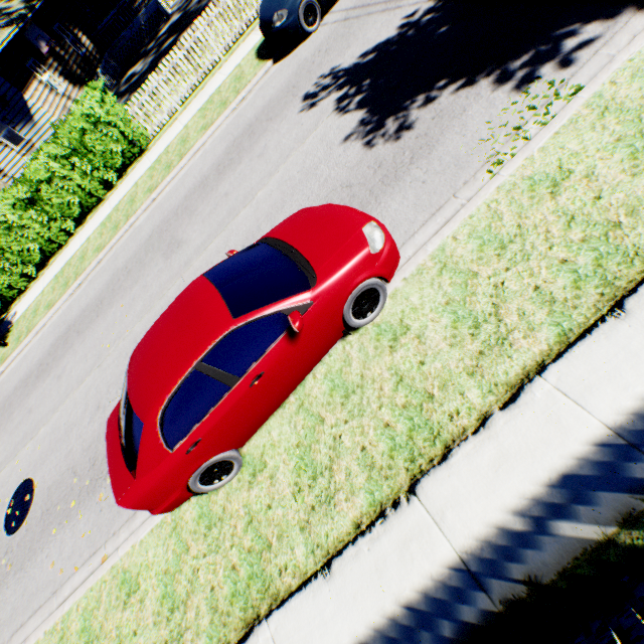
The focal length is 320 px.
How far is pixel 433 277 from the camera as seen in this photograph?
4238 mm

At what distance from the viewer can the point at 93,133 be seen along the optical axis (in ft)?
37.5

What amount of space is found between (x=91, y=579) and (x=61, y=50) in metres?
26.1

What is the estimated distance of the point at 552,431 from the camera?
3.02 meters

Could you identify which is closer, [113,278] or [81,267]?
[113,278]

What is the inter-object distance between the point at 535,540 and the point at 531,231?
126 inches

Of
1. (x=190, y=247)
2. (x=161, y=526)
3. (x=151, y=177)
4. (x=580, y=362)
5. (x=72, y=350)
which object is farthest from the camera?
(x=151, y=177)

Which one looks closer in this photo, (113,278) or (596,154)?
(596,154)

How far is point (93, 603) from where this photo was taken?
4980mm

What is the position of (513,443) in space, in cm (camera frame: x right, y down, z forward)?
(186, 118, 313)

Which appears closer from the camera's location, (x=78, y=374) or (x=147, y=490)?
(x=147, y=490)

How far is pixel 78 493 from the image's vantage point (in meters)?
6.39

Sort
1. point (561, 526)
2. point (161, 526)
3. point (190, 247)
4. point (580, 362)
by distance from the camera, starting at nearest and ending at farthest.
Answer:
1. point (561, 526)
2. point (580, 362)
3. point (161, 526)
4. point (190, 247)

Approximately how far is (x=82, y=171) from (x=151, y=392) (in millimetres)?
12450

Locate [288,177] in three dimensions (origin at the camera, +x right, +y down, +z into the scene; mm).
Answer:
(-734, -3143, 7008)

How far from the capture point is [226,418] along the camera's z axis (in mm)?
3855

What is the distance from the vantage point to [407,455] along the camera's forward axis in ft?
11.7

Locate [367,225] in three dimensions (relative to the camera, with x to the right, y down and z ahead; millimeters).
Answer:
(585, -1228, 4113)

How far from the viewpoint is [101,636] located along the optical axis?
4.66 metres

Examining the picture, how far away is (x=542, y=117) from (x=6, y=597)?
40.8ft

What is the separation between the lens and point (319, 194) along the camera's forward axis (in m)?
6.25

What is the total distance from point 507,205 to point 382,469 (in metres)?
3.60

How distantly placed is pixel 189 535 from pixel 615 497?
497 cm
